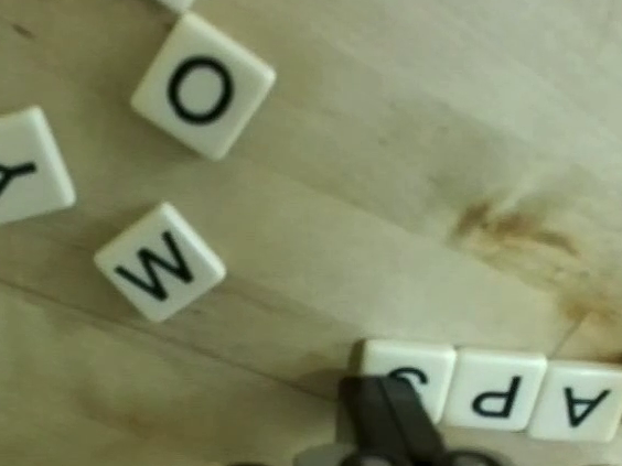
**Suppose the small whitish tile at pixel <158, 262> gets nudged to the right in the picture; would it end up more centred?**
yes

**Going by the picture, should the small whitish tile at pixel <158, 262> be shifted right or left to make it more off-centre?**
left

